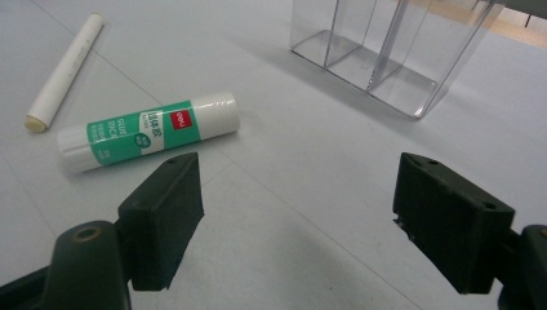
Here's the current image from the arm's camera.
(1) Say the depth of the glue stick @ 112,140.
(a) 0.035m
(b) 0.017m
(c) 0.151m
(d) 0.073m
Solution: c
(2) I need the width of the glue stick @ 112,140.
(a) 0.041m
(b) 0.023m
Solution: b
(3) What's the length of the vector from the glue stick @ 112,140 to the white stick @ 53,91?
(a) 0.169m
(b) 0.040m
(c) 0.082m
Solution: c
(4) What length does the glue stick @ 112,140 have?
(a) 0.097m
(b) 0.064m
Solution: a
